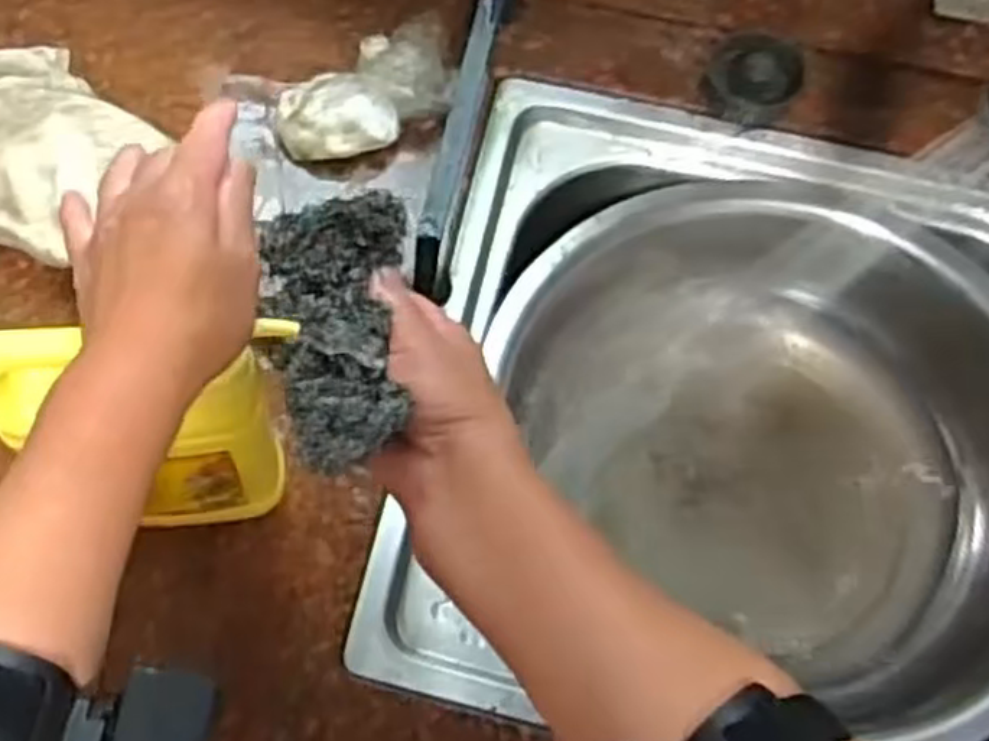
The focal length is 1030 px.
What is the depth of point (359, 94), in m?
0.69
